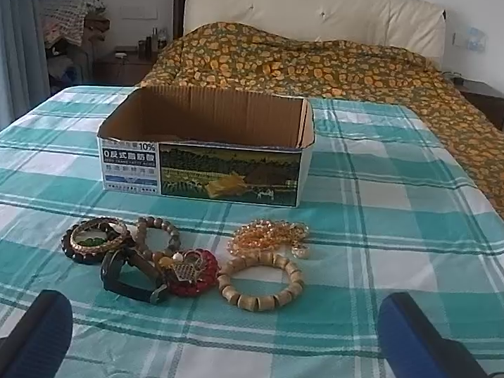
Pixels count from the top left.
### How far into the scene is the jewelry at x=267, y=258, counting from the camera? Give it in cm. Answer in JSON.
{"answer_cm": 46.4}

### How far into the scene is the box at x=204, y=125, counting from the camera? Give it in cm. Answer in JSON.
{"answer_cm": 74.9}

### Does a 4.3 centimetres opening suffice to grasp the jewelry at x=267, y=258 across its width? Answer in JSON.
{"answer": false}

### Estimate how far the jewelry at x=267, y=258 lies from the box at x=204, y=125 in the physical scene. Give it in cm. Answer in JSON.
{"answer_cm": 34.4}

